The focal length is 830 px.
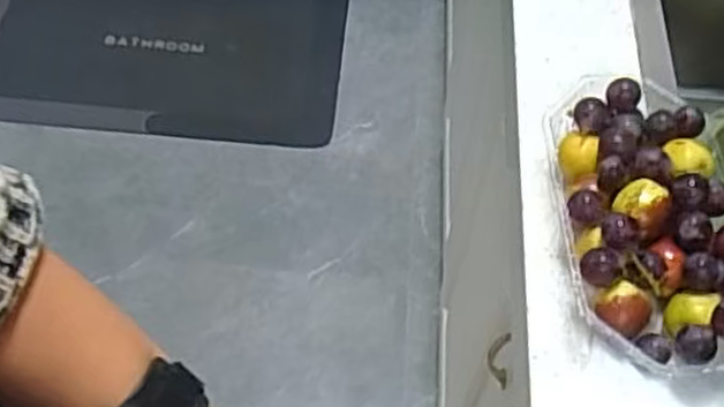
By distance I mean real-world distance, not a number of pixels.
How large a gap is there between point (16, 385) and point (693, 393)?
366 millimetres

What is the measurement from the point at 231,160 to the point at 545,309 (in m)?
1.162

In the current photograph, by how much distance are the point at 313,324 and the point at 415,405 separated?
22.8cm

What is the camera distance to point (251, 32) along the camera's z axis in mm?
1796

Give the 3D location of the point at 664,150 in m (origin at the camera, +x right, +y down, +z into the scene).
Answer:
(0.195, -0.034, 0.527)

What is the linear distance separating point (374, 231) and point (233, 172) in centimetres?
29.1

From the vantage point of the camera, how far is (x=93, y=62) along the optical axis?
1733 millimetres

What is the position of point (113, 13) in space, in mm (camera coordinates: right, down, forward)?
(-522, -401, 1783)

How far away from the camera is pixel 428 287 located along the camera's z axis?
149.3 cm

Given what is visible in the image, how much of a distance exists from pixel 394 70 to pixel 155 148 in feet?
1.701

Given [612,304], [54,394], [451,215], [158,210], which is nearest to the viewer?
[54,394]

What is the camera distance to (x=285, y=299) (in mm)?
1479

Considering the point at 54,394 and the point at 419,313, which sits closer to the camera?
the point at 54,394

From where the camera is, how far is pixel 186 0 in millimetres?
1827

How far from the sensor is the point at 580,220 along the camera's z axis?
0.514m

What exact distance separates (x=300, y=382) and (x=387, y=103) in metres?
0.619

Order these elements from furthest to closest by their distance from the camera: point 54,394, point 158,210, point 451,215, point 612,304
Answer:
point 158,210, point 451,215, point 612,304, point 54,394

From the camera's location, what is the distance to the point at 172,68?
68.59 inches

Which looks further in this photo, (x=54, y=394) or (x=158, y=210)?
(x=158, y=210)

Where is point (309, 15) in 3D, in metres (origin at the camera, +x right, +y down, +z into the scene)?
(-0.113, -0.406, 1.804)

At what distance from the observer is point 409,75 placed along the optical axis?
69.18 inches

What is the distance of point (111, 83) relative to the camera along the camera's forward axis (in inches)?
67.16

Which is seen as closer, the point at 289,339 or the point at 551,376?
the point at 551,376
